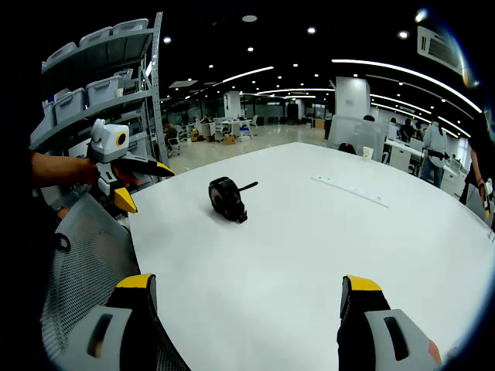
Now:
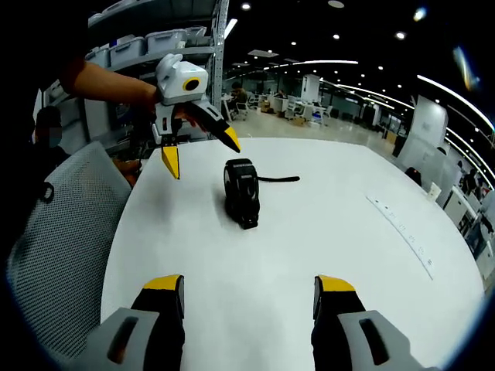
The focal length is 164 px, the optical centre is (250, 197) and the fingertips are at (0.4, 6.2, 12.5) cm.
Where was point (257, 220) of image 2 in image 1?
[246, 214]
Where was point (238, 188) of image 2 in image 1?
[228, 197]
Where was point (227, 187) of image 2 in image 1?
[216, 200]
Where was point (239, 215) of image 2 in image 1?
[233, 214]
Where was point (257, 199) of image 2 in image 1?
[241, 201]
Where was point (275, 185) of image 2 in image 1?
[243, 192]
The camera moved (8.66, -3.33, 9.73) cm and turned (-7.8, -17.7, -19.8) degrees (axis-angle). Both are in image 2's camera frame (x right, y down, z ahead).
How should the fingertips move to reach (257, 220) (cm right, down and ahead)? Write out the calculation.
Match in image 1: (246, 214)
Lens distortion: small
Without the rotation = (246, 214) rotated by (7.8, 17.7, 19.8) degrees = (295, 199)
Parallax in x = 295 - 257 = 38 px
Pixels from centre = 295 - 250 = 45 px
Depth = (focal length * move right - pixels from centre * move ahead) / parallax = (164 * 8.66 - 45 * 9.73) / 38 = (1420.24 - 437.85) / 38 = 982.39 / 38 = 25.9 cm
Right of the camera = (x - centre x) * depth / focal length = (257 - 250) * 25.9 / 164 = 1.1 cm
Down from the camera = (y - centre y) * depth / focal length = (220 - 197) * 25.9 / 164 = 3.6 cm
From the fingertips = (right, down, depth) - fingertips = (1.1, 3.6, 25.9) - (0.4, 6.2, 12.5) = (0.7, -2.6, 13.4) cm
Between the fingers? no
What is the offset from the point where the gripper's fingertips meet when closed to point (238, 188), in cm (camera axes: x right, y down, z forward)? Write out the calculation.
Match in image 1: (228, 197)
Lens distortion: small
Without the rotation = (228, 197) rotated by (7.8, 17.7, 19.8) degrees = (283, 176)
Parallax in x = 283 - 238 = 45 px
Pixels from centre = 283 - 250 = 33 px
Depth = (focal length * move right - pixels from centre * move ahead) / parallax = (164 * 8.66 - 33 * 9.73) / 45 = (1420.24 - 321.09) / 45 = 1099.15 / 45 = 24.4 cm
Right of the camera = (x - centre x) * depth / focal length = (238 - 250) * 24.4 / 164 = -1.8 cm
Down from the camera = (y - centre y) * depth / focal length = (188 - 197) * 24.4 / 164 = -1.3 cm
From the fingertips = (right, down, depth) - fingertips = (-1.8, -1.3, 24.4) - (0.4, 6.2, 12.5) = (-2.2, -7.5, 11.9) cm
Between the fingers? no
